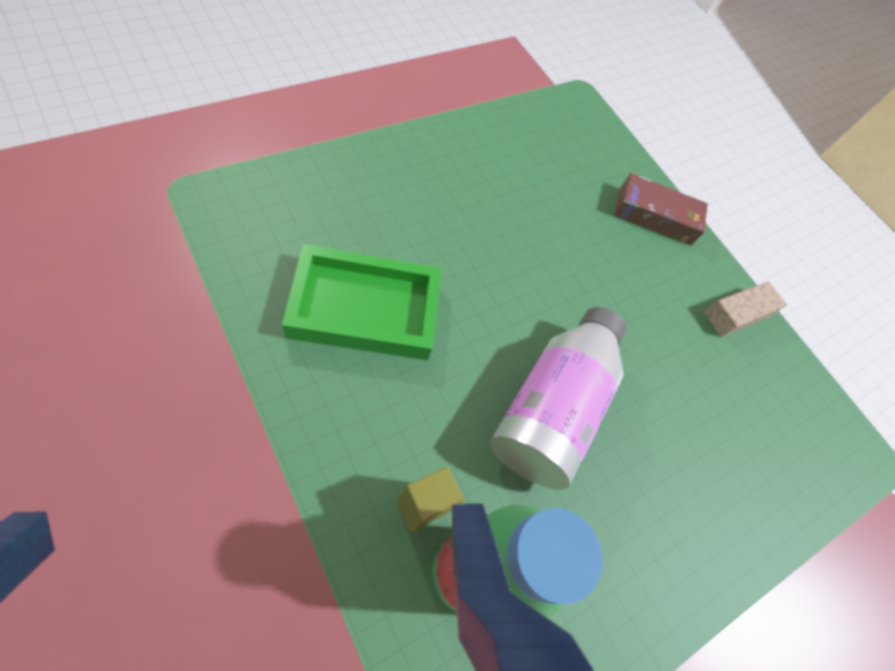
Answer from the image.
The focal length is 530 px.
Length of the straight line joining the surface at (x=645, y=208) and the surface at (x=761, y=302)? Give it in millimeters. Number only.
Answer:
113
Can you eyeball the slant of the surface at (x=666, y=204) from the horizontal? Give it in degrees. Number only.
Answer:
0
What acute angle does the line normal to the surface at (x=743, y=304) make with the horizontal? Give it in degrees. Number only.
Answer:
90
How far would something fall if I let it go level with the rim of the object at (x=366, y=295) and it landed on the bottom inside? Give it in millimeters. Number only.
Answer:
12
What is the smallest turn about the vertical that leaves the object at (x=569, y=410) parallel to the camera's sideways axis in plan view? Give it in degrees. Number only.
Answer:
58
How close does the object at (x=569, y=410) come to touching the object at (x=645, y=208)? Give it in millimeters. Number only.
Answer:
119
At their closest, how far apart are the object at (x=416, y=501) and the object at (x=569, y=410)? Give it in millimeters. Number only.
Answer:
38
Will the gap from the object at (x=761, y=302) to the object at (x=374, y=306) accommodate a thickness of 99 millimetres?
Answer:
yes
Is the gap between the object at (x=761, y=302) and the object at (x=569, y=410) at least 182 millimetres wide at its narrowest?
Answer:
no
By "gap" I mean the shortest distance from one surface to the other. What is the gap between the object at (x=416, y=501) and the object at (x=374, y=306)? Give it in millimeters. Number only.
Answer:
81
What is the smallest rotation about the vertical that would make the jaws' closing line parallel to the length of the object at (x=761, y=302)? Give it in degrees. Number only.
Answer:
24
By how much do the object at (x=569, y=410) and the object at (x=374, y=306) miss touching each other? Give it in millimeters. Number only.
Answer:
60
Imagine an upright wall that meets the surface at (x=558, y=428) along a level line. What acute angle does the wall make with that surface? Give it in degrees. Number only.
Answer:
88
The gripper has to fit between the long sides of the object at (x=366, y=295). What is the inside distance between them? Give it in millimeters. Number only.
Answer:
47
